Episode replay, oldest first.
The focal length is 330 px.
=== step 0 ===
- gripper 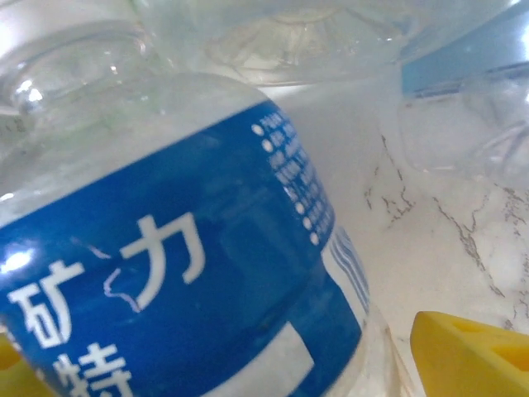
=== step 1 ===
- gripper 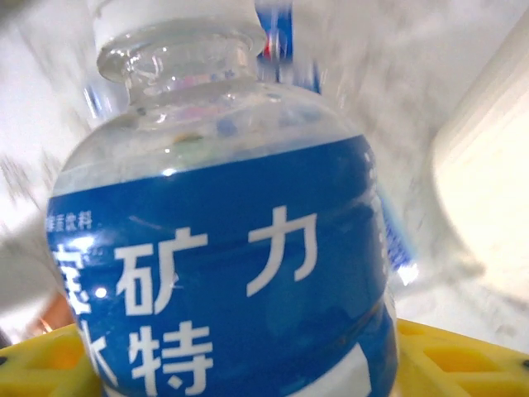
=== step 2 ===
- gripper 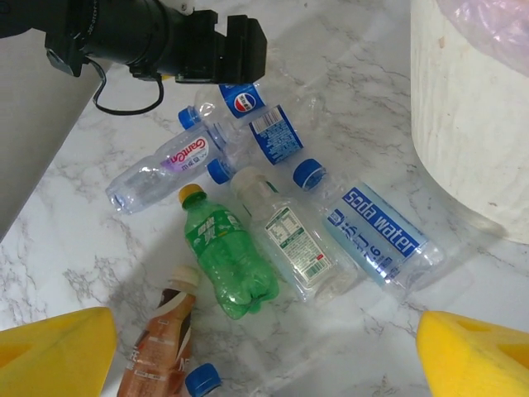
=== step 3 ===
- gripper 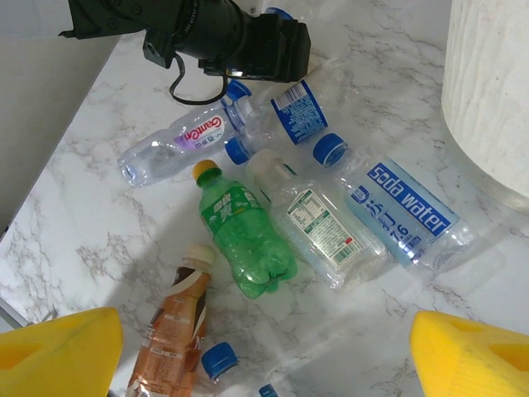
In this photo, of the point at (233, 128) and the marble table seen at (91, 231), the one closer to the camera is the point at (233, 128).
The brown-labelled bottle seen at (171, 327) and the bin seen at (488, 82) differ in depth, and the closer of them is the bin.
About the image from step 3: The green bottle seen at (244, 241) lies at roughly 30 cm from the camera.
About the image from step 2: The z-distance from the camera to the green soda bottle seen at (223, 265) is 31 cm.
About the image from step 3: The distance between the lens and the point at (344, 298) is 31 cm.
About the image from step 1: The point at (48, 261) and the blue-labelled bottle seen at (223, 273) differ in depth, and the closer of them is the blue-labelled bottle seen at (223, 273).
